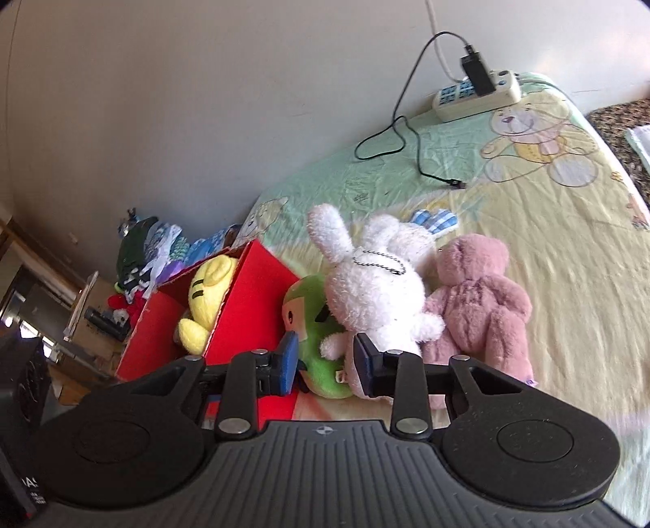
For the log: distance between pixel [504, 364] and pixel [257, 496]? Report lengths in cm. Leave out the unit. 19.9
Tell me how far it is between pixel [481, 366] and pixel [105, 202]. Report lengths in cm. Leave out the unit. 144.6
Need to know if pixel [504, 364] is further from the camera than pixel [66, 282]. No
